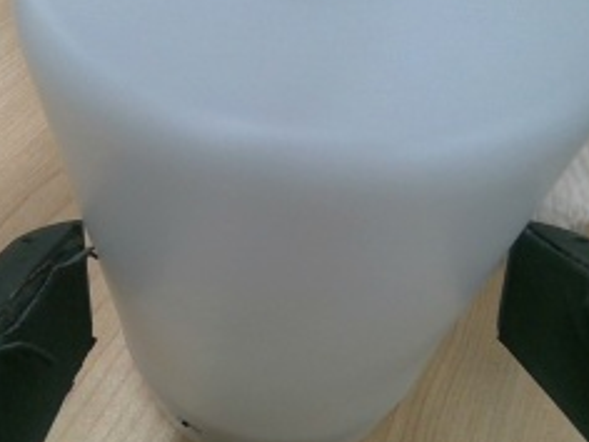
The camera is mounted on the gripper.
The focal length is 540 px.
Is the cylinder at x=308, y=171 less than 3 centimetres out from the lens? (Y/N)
N
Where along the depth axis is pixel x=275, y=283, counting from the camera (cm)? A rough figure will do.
7
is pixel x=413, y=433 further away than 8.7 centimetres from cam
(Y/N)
Y
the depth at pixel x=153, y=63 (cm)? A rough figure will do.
5
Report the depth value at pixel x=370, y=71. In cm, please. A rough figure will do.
5
